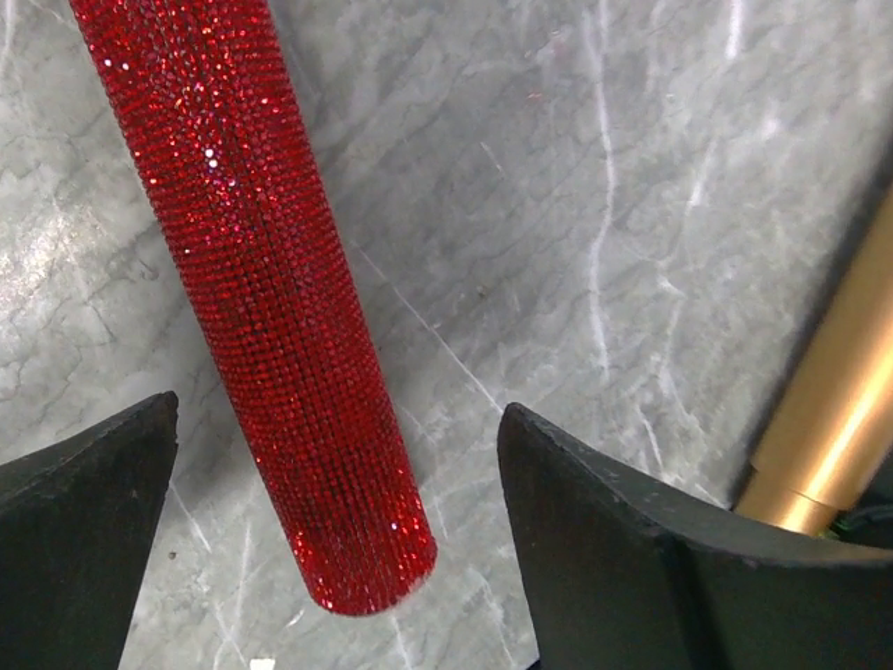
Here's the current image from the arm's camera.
the gold microphone distance from lens ... 188 millimeters
required lateral move for the gold microphone ... right
